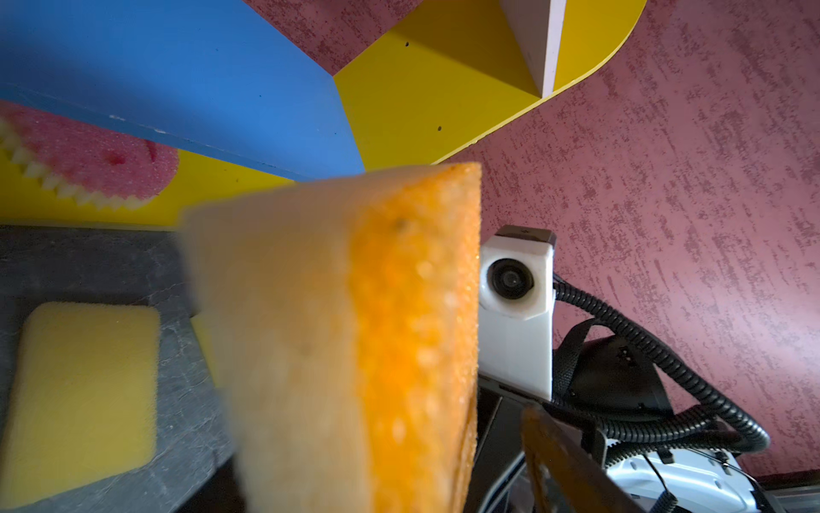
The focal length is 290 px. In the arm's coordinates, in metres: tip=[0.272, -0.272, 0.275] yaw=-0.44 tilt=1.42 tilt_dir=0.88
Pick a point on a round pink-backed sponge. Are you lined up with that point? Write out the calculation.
Round pink-backed sponge: at (118, 164)
Spot straight below the gripper: (185, 477)
Error right in the picture ≈ -0.115 m
Error up in the picture ≈ 0.196 m
Picture right, in the arm's axes = (cos(yaw), sin(yaw)) = (cos(-0.44), sin(-0.44)) = (0.905, -0.426)
Picture up, in the arm's axes = (-sin(yaw), cos(yaw)) = (0.426, 0.905)
Move = error right × picture right + error up × picture up = -0.115 × (0.905, -0.426) + 0.196 × (0.426, 0.905) = (-0.021, 0.226) m
Target = tip + move = (0.272, -0.272) + (-0.021, 0.226) = (0.251, -0.046) m
Length of the move = √((-0.021)² + 0.226²) = 0.227 m
Lined up (within 0.02 m)? 0.227 ≥ 0.02, so no
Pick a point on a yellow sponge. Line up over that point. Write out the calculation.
Yellow sponge: at (81, 424)
Spot straight below the gripper: (185, 477)
Error right in the picture ≈ -0.024 m
Error up in the picture ≈ 0.036 m
Picture right, in the arm's axes = (cos(yaw), sin(yaw)) = (cos(-0.44), sin(-0.44)) = (0.905, -0.426)
Picture up, in the arm's axes = (-sin(yaw), cos(yaw)) = (0.426, 0.905)
Move = error right × picture right + error up × picture up = -0.024 × (0.905, -0.426) + 0.036 × (0.426, 0.905) = (-0.006, 0.043) m
Target = tip + move = (0.272, -0.272) + (-0.006, 0.043) = (0.266, -0.229) m
Length of the move = √((-0.006)² + 0.043²) = 0.043 m
Lined up already (within 0.02 m)? 0.043 ≥ 0.02, so no
